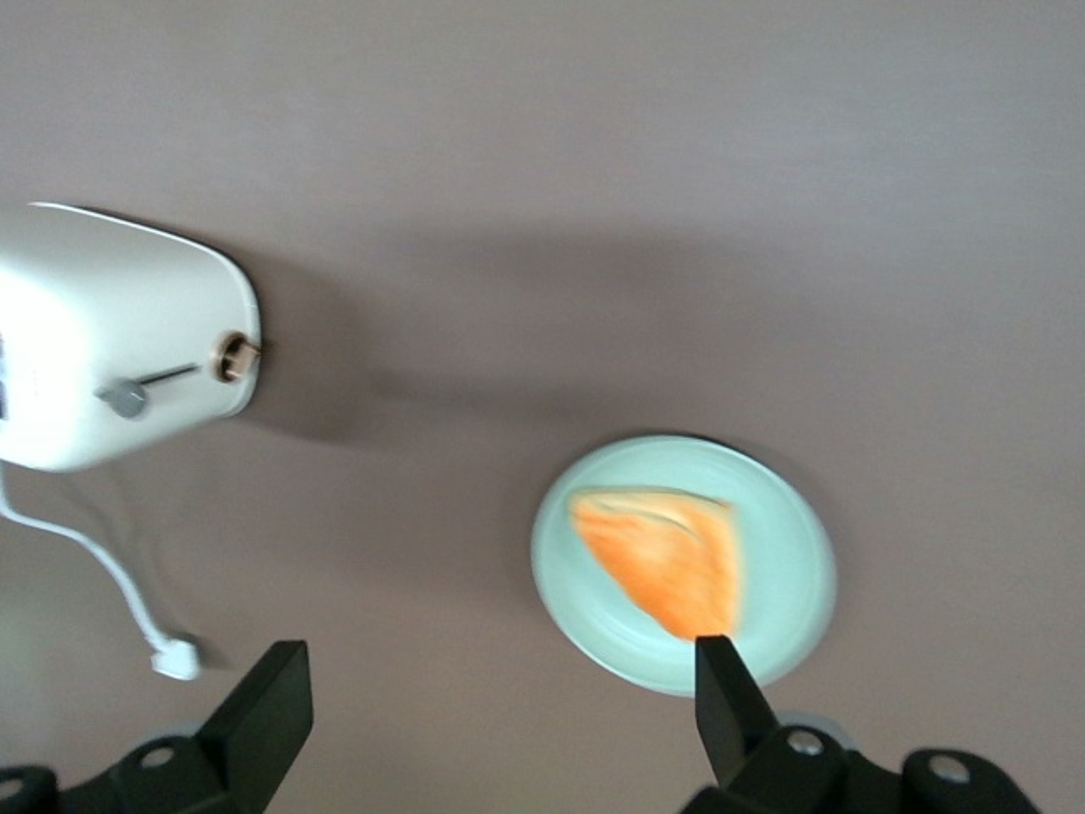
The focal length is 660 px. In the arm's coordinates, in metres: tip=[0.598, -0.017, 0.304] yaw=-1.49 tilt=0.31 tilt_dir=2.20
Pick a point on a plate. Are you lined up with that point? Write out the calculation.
Plate: at (795, 577)
Where the gripper would land: (658, 360)
Error right in the image ~ 0.100 m
Error up in the image ~ -0.145 m
Image right, in the arm's axes = (cos(yaw), sin(yaw)) = (cos(-1.49), sin(-1.49)) = (0.081, -0.997)
Image up, in the arm's axes = (-sin(yaw), cos(yaw)) = (0.997, 0.081)
Move = error right * image right + error up * image up = 0.100 * (0.081, -0.997) + (-0.145) * (0.997, 0.081) = (-0.136, -0.111) m
New position = tip + move = (0.598, -0.017) + (-0.136, -0.111) = (0.462, -0.128) m
Length of the move = sqrt((-0.136)**2 + (-0.111)**2) = 0.176 m
Lined up (within 0.02 m)? 0.176 >= 0.02, so no
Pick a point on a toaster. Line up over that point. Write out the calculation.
Toaster: at (102, 340)
Where the gripper would land: (658, 360)
Error right in the image ~ -0.299 m
Error up in the image ~ 0.031 m
Image right, in the arm's axes = (cos(yaw), sin(yaw)) = (cos(-1.49), sin(-1.49)) = (0.081, -0.997)
Image up, in the arm's axes = (-sin(yaw), cos(yaw)) = (0.997, 0.081)
Move = error right * image right + error up * image up = -0.299 * (0.081, -0.997) + 0.031 * (0.997, 0.081) = (0.007, 0.301) m
New position = tip + move = (0.598, -0.017) + (0.007, 0.301) = (0.605, 0.284) m
Length of the move = sqrt(0.007**2 + 0.301**2) = 0.301 m
Already lined up (within 0.02 m)? 0.301 >= 0.02, so no
